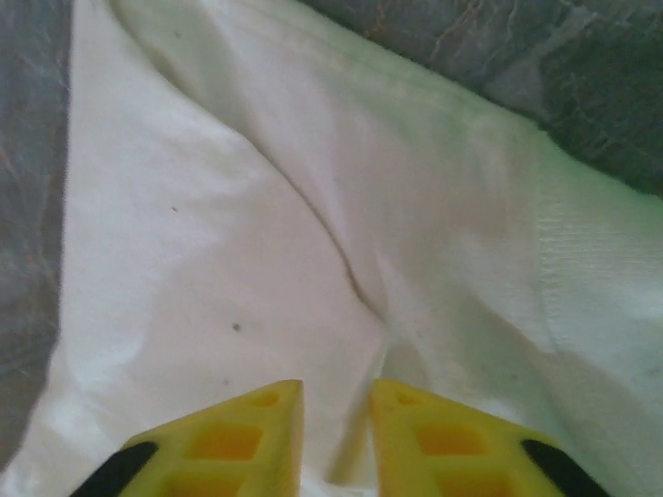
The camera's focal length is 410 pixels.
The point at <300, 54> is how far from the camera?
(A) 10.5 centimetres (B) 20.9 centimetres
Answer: A
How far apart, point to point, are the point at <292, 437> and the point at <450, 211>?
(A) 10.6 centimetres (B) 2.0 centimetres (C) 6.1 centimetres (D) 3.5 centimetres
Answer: C
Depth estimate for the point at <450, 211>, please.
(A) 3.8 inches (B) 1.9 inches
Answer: A
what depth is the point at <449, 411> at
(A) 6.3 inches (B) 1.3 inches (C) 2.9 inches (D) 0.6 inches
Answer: C
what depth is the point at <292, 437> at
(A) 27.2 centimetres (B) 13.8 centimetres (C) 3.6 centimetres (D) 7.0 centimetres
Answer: D
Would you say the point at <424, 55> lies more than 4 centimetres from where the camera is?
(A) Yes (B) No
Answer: A
